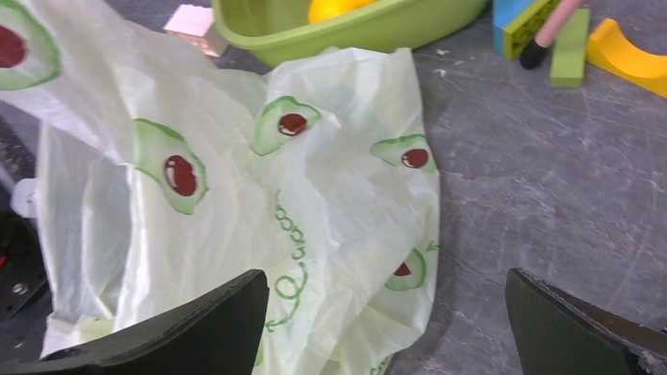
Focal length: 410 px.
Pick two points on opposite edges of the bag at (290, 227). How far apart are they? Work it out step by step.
True size ≈ 31.1 cm
Edge pixels: (39, 227), (437, 227)
Size in pixels = 437 - 39 = 398 px
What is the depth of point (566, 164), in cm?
32.0
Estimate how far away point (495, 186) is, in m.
0.328
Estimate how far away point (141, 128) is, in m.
0.203
